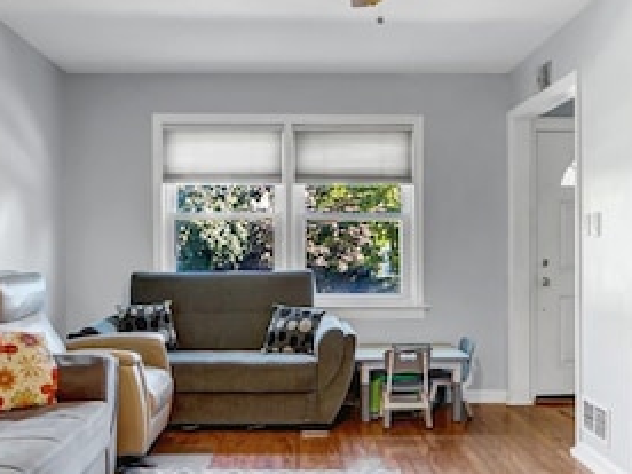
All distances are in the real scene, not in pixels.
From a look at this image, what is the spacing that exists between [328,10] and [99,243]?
2.64 metres

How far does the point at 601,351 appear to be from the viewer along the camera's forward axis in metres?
3.73

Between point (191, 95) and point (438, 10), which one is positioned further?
point (191, 95)

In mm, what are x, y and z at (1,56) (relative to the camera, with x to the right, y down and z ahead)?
(-1876, -1076, 4259)

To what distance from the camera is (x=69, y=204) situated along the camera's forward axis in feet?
18.0

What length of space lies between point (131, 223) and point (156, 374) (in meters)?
1.73

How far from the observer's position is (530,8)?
400cm

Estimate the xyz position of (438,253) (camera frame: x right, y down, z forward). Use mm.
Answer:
(953, 128, 5465)

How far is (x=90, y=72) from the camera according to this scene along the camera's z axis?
547 cm

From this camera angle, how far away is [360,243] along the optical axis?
18.3 ft

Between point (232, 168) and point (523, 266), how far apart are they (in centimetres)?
235

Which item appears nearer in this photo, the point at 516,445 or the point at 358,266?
the point at 516,445

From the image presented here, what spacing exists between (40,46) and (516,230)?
11.9 ft

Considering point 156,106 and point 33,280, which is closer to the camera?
point 33,280

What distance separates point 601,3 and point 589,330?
1775 millimetres

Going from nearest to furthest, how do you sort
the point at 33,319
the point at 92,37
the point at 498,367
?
the point at 33,319 < the point at 92,37 < the point at 498,367

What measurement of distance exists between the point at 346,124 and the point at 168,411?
8.42 feet

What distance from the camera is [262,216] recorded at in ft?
18.2

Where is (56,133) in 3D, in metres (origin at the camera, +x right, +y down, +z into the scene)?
(-1.92, -0.76, 5.27)

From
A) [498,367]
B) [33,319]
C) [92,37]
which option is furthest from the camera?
[498,367]

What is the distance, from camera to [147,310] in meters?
4.93

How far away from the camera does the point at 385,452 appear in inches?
161

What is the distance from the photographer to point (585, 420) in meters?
3.94
